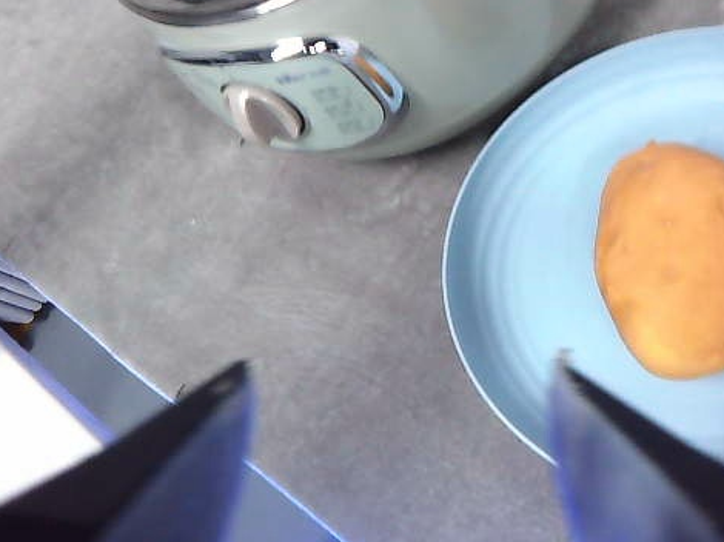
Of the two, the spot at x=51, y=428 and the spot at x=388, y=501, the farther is the spot at x=51, y=428.
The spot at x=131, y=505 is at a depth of 0.084 m.
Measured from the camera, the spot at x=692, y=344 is 0.226 m away.
